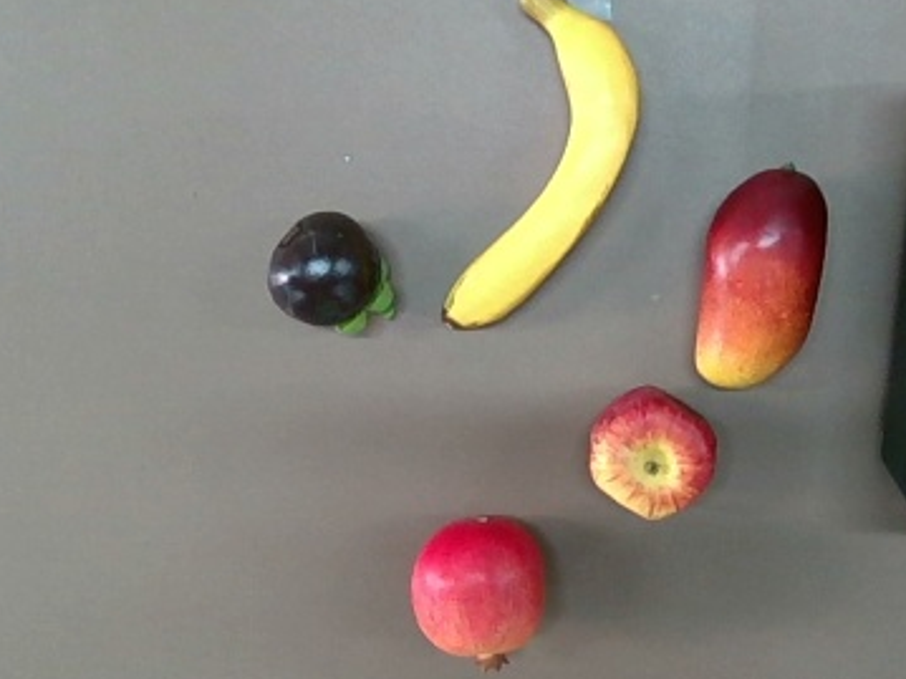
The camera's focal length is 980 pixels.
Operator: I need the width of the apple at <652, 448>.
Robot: 2.7 inches
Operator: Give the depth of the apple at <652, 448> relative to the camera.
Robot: 20.4 inches
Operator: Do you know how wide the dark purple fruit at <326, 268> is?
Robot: 2.4 inches
